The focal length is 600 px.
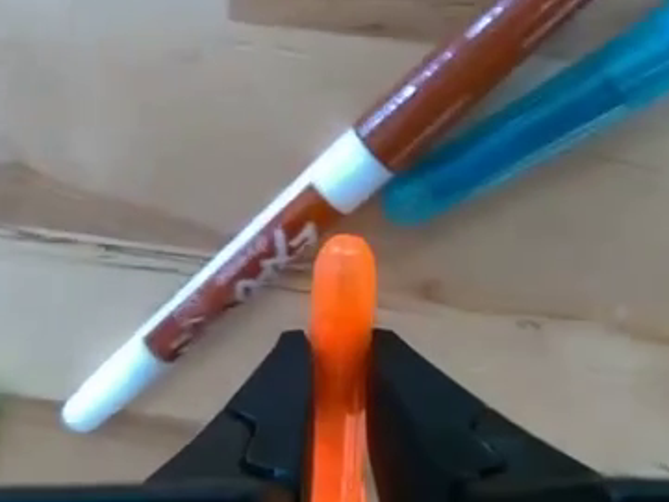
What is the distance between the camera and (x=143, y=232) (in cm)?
12.4

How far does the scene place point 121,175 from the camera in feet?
0.388

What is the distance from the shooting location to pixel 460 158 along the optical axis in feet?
0.352

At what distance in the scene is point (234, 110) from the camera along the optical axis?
11.3cm

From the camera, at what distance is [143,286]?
0.129 meters

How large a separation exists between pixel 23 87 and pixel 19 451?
0.318 feet

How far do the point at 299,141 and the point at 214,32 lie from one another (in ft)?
0.083

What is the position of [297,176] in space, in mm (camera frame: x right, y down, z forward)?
(-8, -15, 118)

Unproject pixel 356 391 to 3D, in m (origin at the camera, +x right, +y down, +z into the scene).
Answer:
(0.003, 0.023, 0.099)

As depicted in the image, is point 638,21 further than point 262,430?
Yes

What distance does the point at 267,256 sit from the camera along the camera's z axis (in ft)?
0.378

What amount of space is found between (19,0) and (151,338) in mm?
70

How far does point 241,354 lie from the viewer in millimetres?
136

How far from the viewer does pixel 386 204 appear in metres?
0.113

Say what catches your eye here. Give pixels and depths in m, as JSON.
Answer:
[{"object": "light blue marker", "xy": [645, 49], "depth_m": 0.101}, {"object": "orange marker", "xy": [340, 299], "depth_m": 0.098}, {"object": "white barrel", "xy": [330, 188], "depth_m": 0.107}]

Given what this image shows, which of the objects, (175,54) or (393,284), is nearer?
(175,54)

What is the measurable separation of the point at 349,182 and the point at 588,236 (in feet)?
0.169

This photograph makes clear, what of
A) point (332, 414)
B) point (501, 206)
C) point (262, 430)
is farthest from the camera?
point (501, 206)
